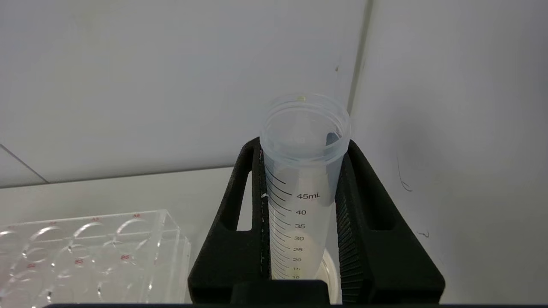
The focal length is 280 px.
Input: Is point <220, 234> nearer the camera than point <394, 88>, or is it the reverse?
Output: point <220, 234>
Input: I want to know how far point <460, 117> is from the camera. Don't use digits.
Output: one hundred forty-five millimetres
Input: Less than 400 millimetres from the camera: is that where point <296, 47> is?
Output: yes
Input: distance point <220, 234> and point <393, 183>
Don't use digits.
Output: one hundred seventy-two millimetres
Input: What's the range from the camera to point <393, 183>? Don't use digits.
Output: two hundred thirty-four millimetres
Input: Depth to point <108, 97>, please. Don't use digits.
Output: two hundred eighty millimetres
